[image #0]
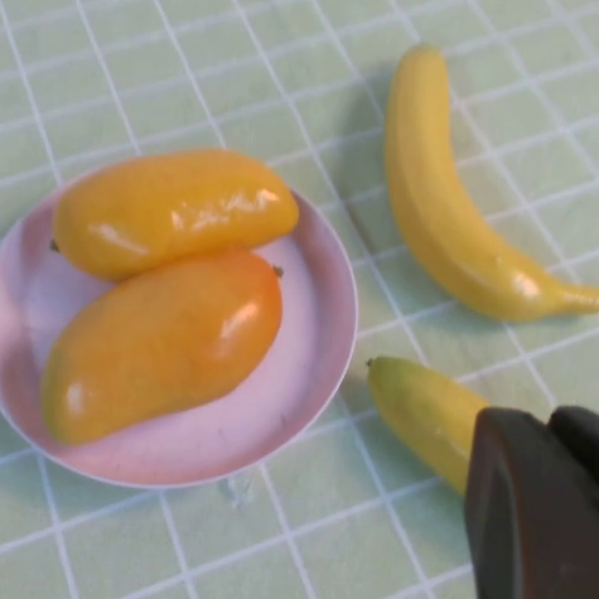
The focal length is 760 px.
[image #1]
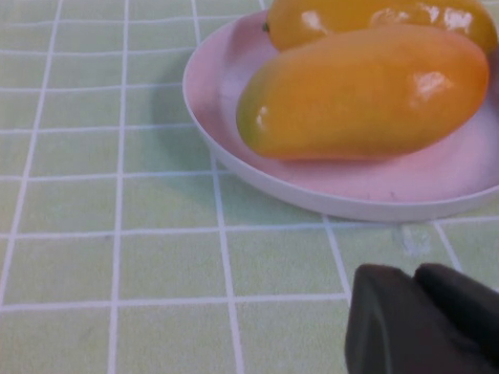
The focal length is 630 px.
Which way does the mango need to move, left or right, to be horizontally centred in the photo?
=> left
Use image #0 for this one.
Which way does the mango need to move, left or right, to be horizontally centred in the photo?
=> right
